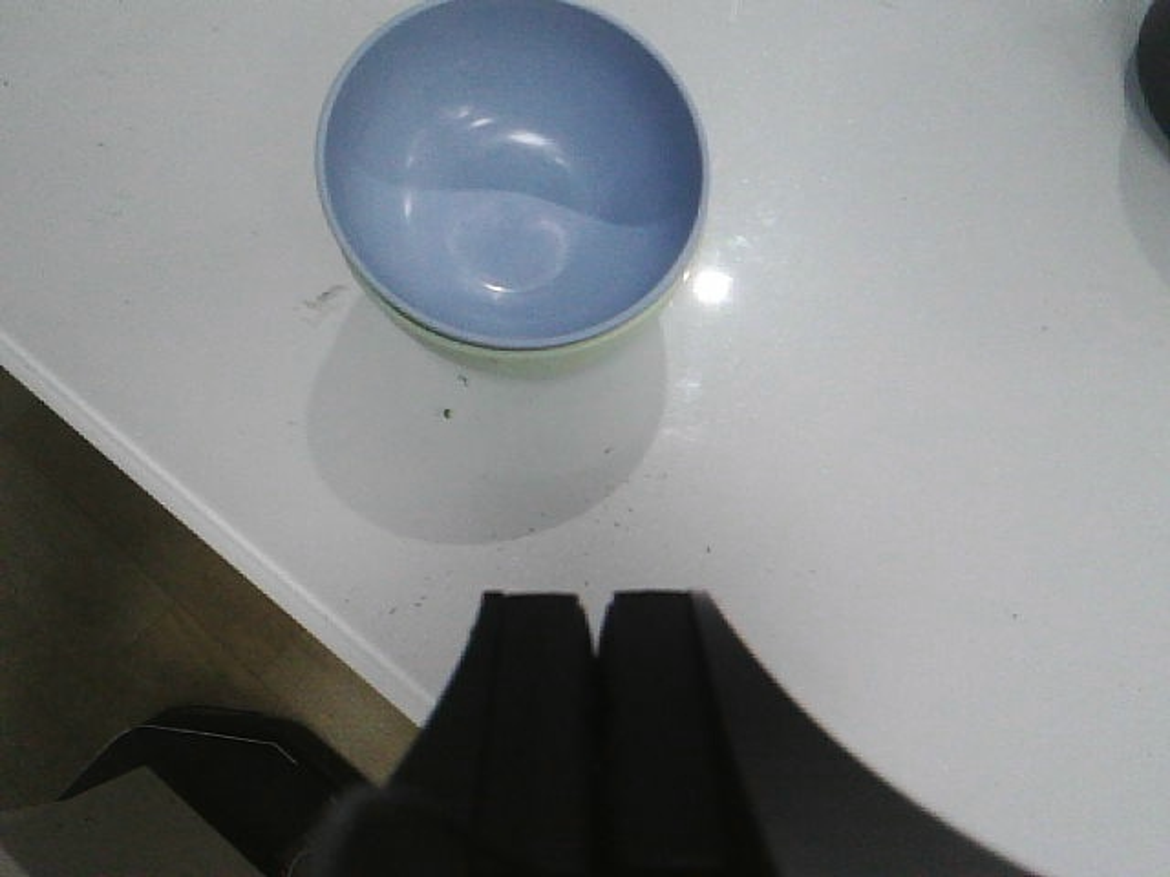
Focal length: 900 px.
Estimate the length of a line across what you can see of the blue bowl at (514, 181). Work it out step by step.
True size ≈ 13.4 cm
Edge pixels: (319, 175), (704, 175)
Apparent size = 704 − 319 = 385 px
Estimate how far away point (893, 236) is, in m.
0.389
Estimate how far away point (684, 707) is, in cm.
9.4
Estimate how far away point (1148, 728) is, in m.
0.308
